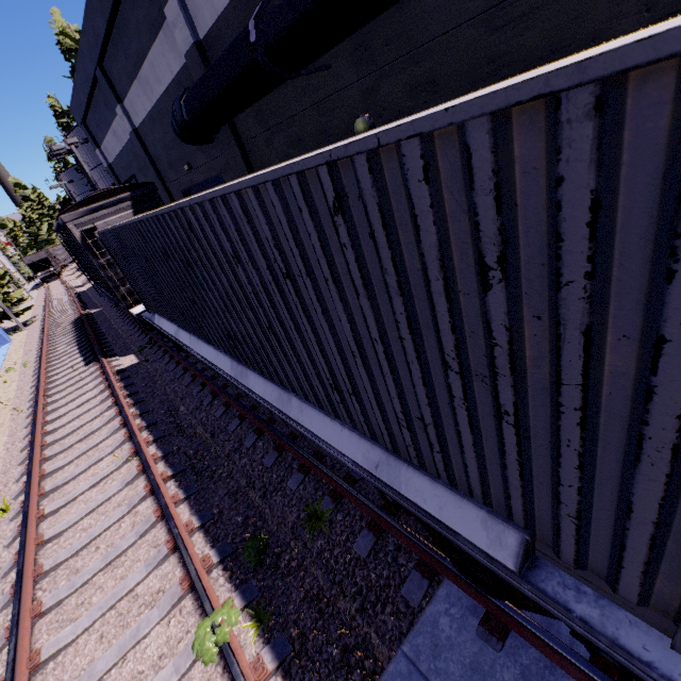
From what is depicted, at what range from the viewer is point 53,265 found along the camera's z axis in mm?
50938

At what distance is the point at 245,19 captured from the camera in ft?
25.3

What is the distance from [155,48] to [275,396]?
13112mm

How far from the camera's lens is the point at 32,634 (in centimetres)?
459

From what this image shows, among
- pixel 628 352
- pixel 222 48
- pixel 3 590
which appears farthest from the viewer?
pixel 222 48

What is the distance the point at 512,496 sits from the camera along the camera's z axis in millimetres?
2098

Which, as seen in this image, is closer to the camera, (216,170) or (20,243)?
(216,170)

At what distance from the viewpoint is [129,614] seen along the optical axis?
4414 millimetres

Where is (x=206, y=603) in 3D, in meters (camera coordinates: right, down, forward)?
(-1.54, 3.03, 3.92)

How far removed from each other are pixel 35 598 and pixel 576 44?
10.6 metres

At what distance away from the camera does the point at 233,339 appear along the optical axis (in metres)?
5.08

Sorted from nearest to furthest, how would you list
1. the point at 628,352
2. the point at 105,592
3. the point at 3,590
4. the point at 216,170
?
the point at 628,352 → the point at 105,592 → the point at 3,590 → the point at 216,170

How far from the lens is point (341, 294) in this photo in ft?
7.39

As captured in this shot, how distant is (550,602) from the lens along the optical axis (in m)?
2.04

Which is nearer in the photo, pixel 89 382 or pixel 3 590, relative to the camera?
pixel 3 590

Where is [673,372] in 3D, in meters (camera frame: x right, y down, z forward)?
(1.06, 0.10, 1.09)

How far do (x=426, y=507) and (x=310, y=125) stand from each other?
8.48 m

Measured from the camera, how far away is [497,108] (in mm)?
1029

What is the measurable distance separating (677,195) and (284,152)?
9944 mm

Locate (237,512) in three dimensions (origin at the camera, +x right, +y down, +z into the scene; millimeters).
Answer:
(-1589, 2659, 5270)

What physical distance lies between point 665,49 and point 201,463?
728cm

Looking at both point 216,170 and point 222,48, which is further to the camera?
point 216,170

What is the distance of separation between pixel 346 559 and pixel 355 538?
0.25 metres
